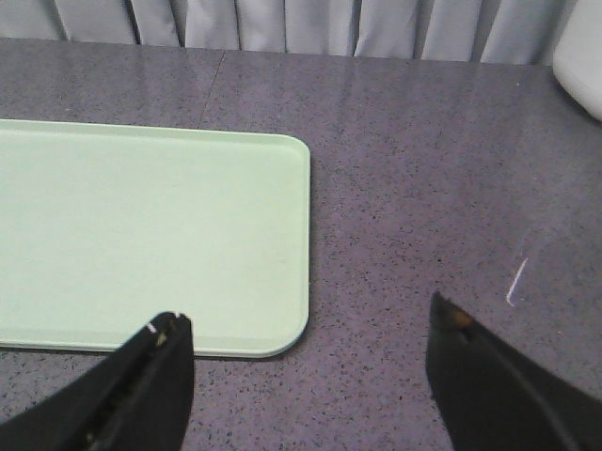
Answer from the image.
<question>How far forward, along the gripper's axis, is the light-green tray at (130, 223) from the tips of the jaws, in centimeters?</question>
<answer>27.1</answer>
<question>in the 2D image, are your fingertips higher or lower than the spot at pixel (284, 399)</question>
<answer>Higher</answer>
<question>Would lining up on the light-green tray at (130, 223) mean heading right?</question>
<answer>No</answer>
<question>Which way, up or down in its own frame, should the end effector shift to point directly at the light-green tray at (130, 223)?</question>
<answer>down</answer>
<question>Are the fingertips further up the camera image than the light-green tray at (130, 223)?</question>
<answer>No</answer>
